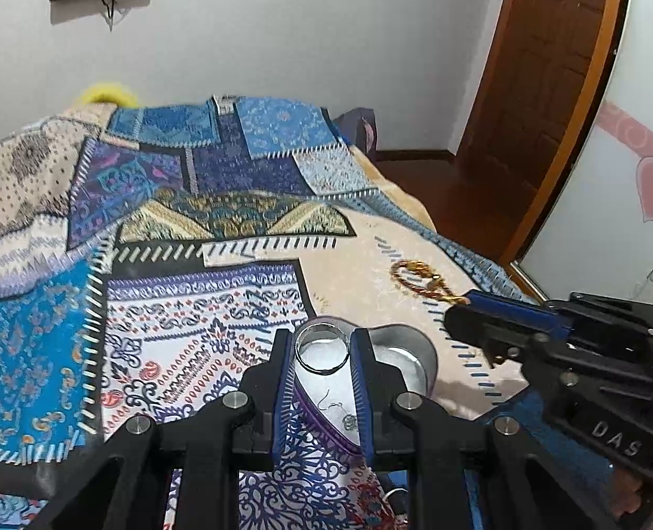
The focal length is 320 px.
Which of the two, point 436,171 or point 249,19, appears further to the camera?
point 436,171

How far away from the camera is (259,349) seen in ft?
0.764

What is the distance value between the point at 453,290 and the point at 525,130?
1.734m

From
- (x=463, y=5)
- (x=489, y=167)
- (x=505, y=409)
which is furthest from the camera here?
(x=489, y=167)

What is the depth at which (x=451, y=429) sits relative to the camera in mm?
67

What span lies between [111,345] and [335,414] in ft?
0.526

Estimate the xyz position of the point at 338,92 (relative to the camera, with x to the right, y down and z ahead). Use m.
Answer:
(0.061, -0.851, 1.430)

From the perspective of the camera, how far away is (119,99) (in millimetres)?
970

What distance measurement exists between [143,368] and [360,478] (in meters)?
0.162

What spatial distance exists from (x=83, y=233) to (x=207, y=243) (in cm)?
21.5

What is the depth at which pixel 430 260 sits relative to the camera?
32.6cm

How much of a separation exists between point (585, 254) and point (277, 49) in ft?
4.773

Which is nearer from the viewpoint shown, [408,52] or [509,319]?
[509,319]

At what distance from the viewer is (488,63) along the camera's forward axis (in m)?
1.536

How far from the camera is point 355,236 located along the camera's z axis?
0.342 m

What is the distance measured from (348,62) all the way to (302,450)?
158.7 centimetres

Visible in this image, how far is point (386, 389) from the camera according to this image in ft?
0.281

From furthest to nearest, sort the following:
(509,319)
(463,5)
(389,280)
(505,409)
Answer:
(463,5), (389,280), (505,409), (509,319)

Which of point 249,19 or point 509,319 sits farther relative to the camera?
point 249,19

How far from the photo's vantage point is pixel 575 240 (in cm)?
89.6

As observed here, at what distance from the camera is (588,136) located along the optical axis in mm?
760

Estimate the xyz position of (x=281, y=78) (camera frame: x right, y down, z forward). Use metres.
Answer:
(-0.198, -0.830, 1.257)

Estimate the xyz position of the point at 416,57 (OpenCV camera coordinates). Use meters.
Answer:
(0.492, -1.129, 1.443)
